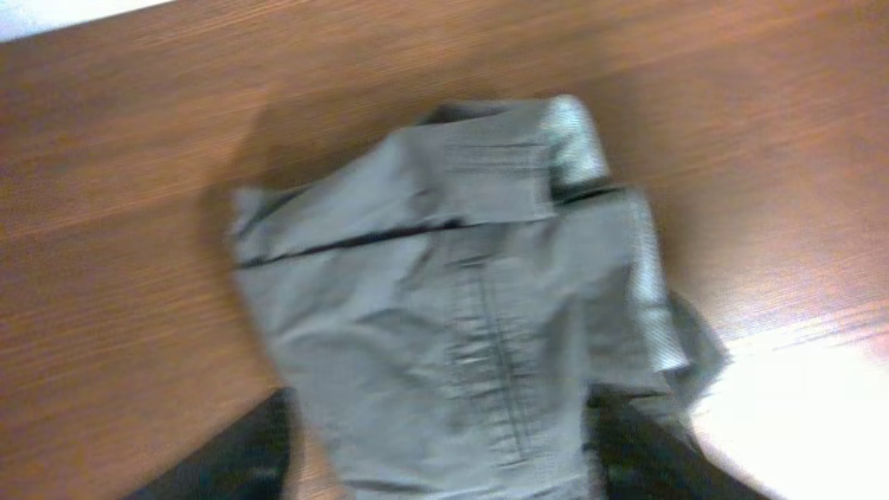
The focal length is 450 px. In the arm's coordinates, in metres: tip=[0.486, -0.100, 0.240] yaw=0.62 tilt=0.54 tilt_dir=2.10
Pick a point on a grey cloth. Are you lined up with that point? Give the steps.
Grey cloth: at (449, 272)
Spot straight below the gripper: (426, 325)
Offset right in the image ≈ 0.015 m
Offset up in the image ≈ 0.036 m
Image right, in the arm's axes = (cos(yaw), sin(yaw)) = (cos(0.62), sin(0.62)) = (0.814, 0.581)
Image up, in the arm's axes = (-sin(yaw), cos(yaw)) = (-0.581, 0.814)
Move = offset right * image right + offset up * image up = 0.015 * (0.814, 0.581) + 0.036 * (-0.581, 0.814) = (-0.009, 0.038) m
Target = tip + move = (0.486, -0.100) + (-0.009, 0.038) = (0.477, -0.062) m
Length of the move = sqrt((-0.009)^2 + 0.038^2) = 0.039 m
Lined up (within 0.02 m)? 0.039 >= 0.02, so no
